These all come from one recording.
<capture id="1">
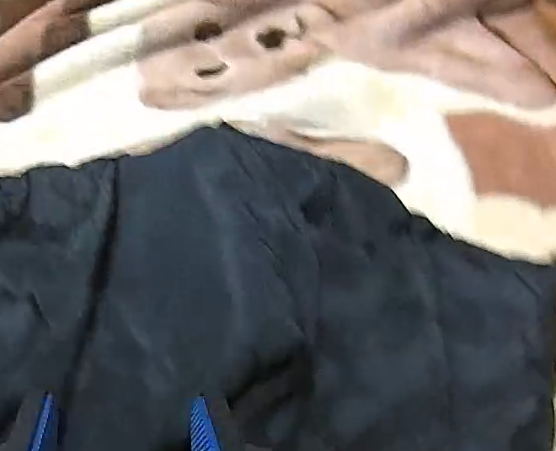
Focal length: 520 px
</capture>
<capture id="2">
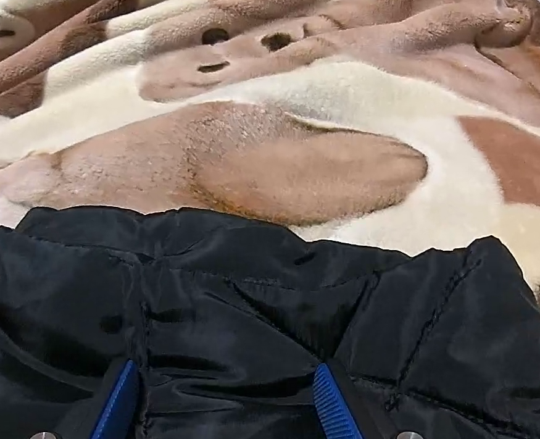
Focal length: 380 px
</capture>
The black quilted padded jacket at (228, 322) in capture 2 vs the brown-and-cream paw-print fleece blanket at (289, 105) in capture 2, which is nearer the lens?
black quilted padded jacket
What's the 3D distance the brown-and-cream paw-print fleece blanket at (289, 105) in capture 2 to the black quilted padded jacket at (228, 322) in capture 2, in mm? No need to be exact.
185
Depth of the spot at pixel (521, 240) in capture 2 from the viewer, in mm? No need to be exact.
180
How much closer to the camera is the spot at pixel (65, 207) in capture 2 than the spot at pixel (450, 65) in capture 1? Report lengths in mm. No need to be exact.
248
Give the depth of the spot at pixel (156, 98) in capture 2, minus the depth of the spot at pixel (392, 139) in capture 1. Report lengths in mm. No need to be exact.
-69
